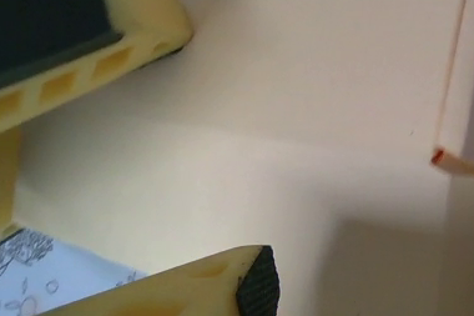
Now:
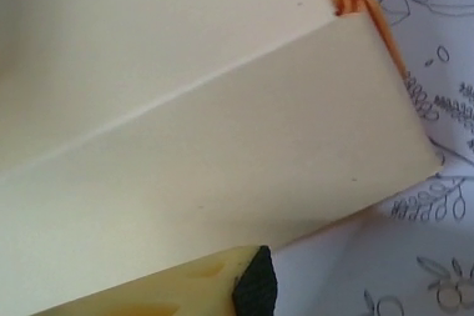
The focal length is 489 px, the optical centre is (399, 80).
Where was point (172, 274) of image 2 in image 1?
on the gripper
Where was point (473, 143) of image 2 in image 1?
out of view
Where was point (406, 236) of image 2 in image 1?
out of view
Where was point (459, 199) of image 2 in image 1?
out of view
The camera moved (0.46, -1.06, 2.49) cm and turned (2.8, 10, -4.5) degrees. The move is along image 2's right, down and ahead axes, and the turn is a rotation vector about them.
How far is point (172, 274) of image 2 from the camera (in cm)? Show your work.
Same point in image 1: it moves with the camera, so can't triangulate
Estimated depth: about 7.7 cm
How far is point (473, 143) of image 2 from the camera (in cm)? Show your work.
Same point in image 1: out of view, so can't triangulate
Estimated depth: about 11.1 cm
